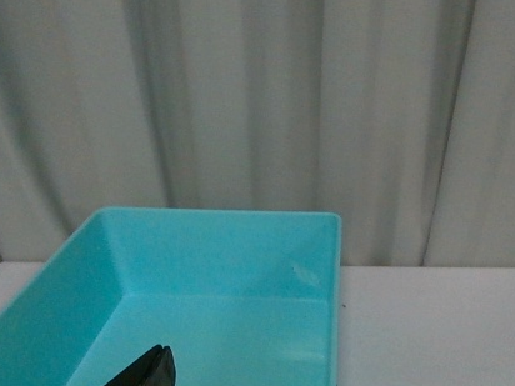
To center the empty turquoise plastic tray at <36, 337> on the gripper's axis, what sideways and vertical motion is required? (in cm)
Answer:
left: 23.3, down: 19.0
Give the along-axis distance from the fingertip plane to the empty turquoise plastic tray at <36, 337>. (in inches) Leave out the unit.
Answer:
8.8
